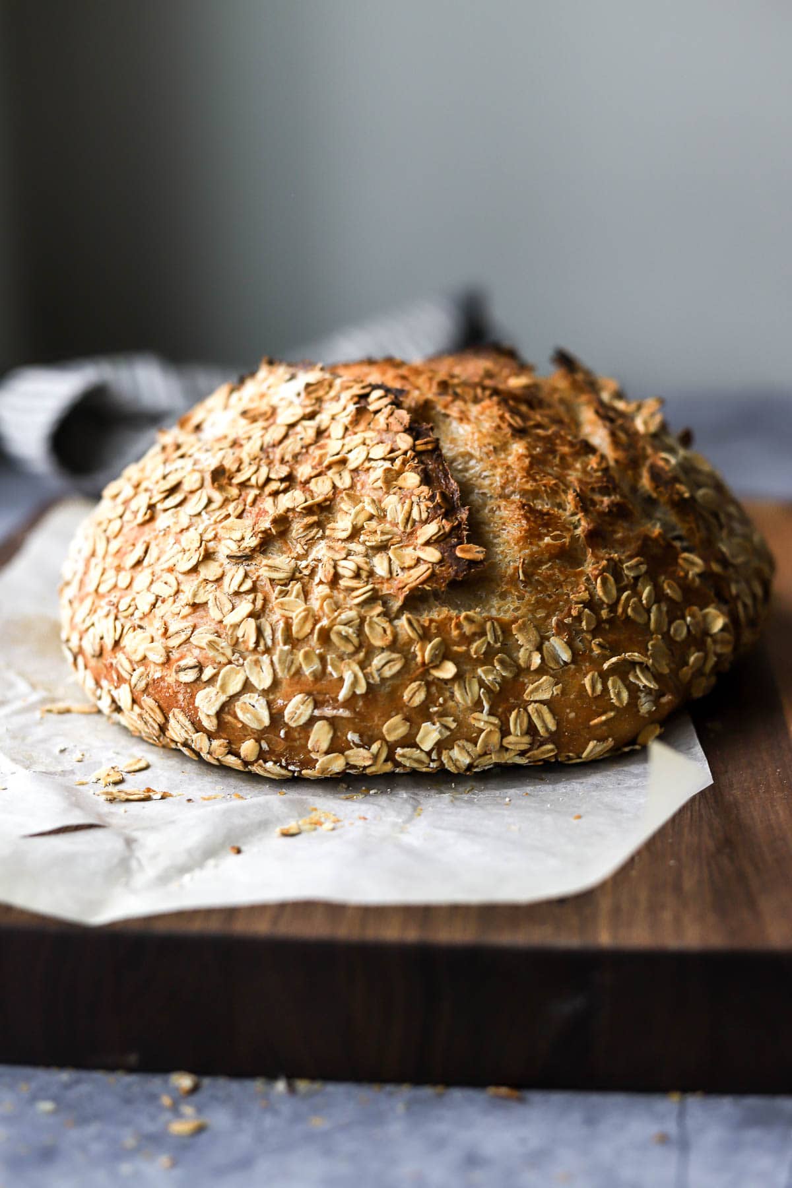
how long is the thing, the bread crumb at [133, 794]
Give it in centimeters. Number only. 2.4
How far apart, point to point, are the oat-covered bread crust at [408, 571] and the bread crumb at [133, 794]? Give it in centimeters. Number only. 10.6
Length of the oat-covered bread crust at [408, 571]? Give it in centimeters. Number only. 21.7
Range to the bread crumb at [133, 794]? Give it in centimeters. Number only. 56.1
